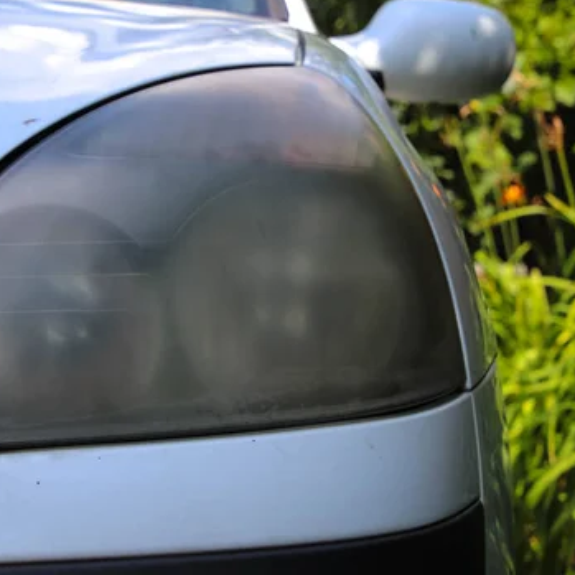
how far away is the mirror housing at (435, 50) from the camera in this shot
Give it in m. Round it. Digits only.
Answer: 2.0
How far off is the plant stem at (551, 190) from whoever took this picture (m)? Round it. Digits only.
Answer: 3.2
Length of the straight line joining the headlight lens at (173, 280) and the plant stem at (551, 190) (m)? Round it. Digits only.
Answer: 2.0
